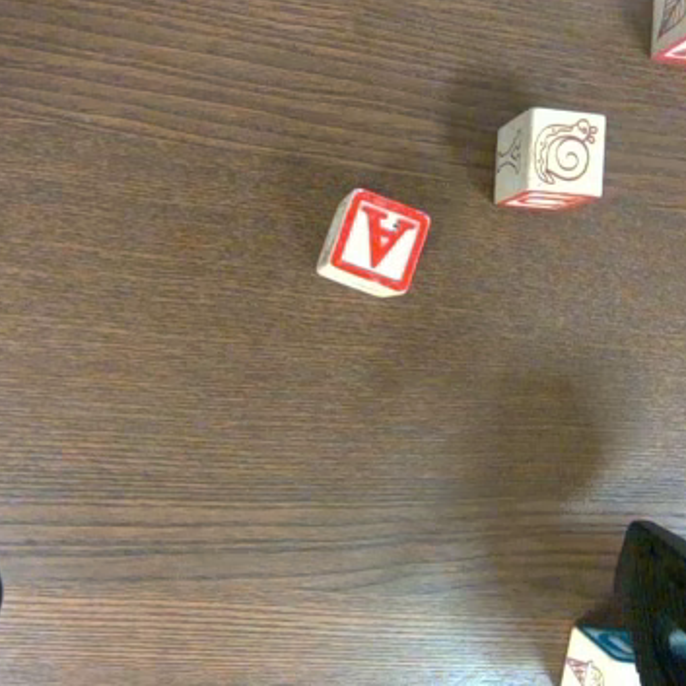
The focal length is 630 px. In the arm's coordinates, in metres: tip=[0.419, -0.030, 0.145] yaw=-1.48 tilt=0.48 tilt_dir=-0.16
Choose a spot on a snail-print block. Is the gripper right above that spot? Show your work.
Snail-print block: at (550, 142)
Going straight down, the gripper lands at: (257, 427)
Offset right in the picture ≈ 0.105 m
Offset up in the picture ≈ 0.108 m
Picture right, in the arm's axes = (cos(yaw), sin(yaw)) = (cos(-1.48), sin(-1.48)) = (0.091, -0.996)
Picture up, in the arm's axes = (-sin(yaw), cos(yaw)) = (0.996, 0.091)
Move = offset right * picture right + offset up * picture up = 0.105 * (0.091, -0.996) + 0.108 * (0.996, 0.091) = (0.117, -0.095) m
Goal = tip + move = (0.419, -0.030) + (0.117, -0.095) = (0.536, -0.125) m
Distance to move = sqrt(0.117^2 + (-0.095)^2) = 0.151 m
Lined up (within 0.02 m)? 0.151 >= 0.02, so no
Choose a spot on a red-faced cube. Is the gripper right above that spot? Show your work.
Red-faced cube: at (377, 236)
Going straight down, the gripper lands at: (257, 427)
Offset right in the picture ≈ 0.041 m
Offset up in the picture ≈ 0.072 m
Picture right, in the arm's axes = (cos(yaw), sin(yaw)) = (cos(-1.48), sin(-1.48)) = (0.091, -0.996)
Picture up, in the arm's axes = (-sin(yaw), cos(yaw)) = (0.996, 0.091)
Move = offset right * picture right + offset up * picture up = 0.041 * (0.091, -0.996) + 0.072 * (0.996, 0.091) = (0.075, -0.034) m
Goal = tip + move = (0.419, -0.030) + (0.075, -0.034) = (0.494, -0.064) m
Distance to move = sqrt(0.075^2 + (-0.034)^2) = 0.082 m
Lined up (within 0.02 m)? 0.082 >= 0.02, so no
